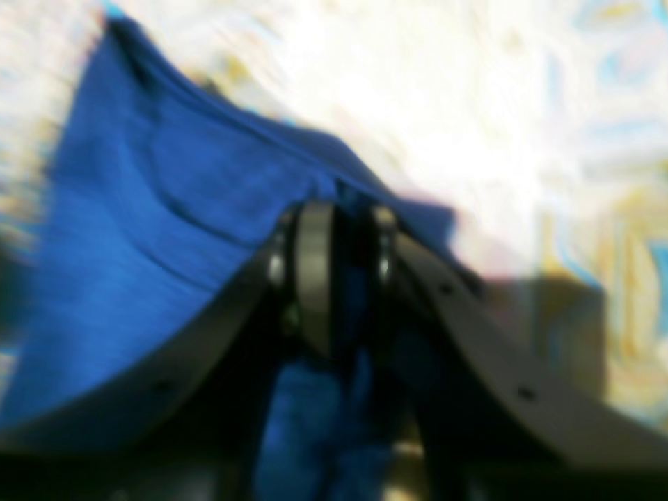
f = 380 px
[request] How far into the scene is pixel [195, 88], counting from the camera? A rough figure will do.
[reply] The z-distance from the camera to pixel [195, 88] is 17cm.
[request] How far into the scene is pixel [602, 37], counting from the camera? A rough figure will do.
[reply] The z-distance from the camera to pixel [602, 37] is 12cm.
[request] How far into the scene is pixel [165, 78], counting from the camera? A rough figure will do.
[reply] The z-distance from the camera to pixel [165, 78] is 17cm.
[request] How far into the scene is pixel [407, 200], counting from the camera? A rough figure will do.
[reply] The z-distance from the camera to pixel [407, 200] is 13cm.
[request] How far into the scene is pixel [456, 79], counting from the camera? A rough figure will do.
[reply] The z-distance from the camera to pixel [456, 79] is 13cm.
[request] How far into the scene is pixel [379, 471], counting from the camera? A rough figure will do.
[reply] The z-distance from the camera to pixel [379, 471] is 12cm.
